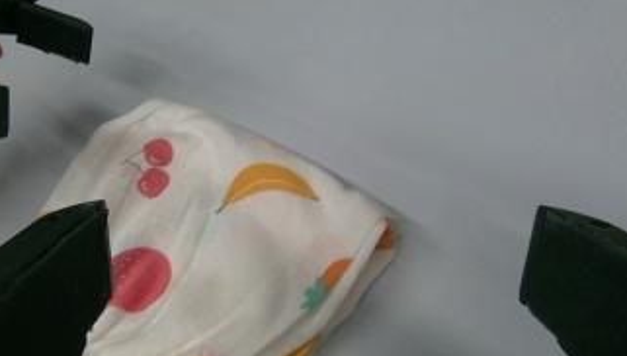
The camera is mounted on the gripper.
How far apart, point to point, are the spot at <315, 315> and the spot at <204, 63> (millimeters)? A rough figure will do. Reply in plain English.
Answer:
Measured in 3D, the distance from the spot at <315, 315> to the spot at <204, 63> is 199mm.
How far apart, point to point, are the spot at <94, 57> and the spot at <340, 116> (millimeters)? A rough figure will do. Reply in plain English.
Answer:
Measured in 3D, the distance from the spot at <94, 57> to the spot at <340, 116> is 232mm.
How far apart, point to point, are the spot at <432, 335> and the spot at <444, 81> (millimeters)? A rough figure will do. Reply in plain English.
Answer:
Measured in 3D, the distance from the spot at <432, 335> to the spot at <444, 81> is 126mm.
Estimate the distance from the camera to the spot at <40, 276>. (in millimeters) A rough figure will do. Reply in plain English.
Answer:
The distance from the camera to the spot at <40, 276> is 62mm.
what is distance of the spot at <444, 81> to the camera
(in millimeters) A rough figure will do. Reply in plain English.
Answer:
The spot at <444, 81> appears at a camera distance of 219mm.
please estimate depth for the spot at <204, 63>
(in millimeters) A rough figure will do. Reply in plain English.
Answer:
From the lens, the spot at <204, 63> is about 284mm away.
Tell me how far into the scene the spot at <315, 315> sits, measured from the camera. (in millimeters) A rough figure will do. Reply in plain English.
Answer:
From where the picture was taken, the spot at <315, 315> is about 149mm away.
